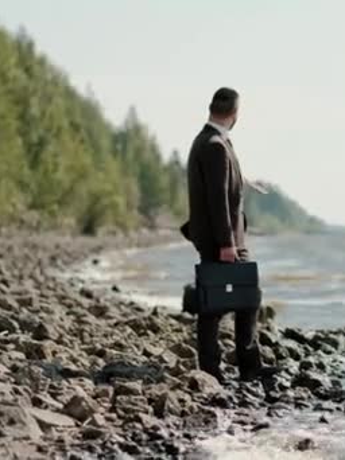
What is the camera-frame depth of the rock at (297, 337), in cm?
1564.8
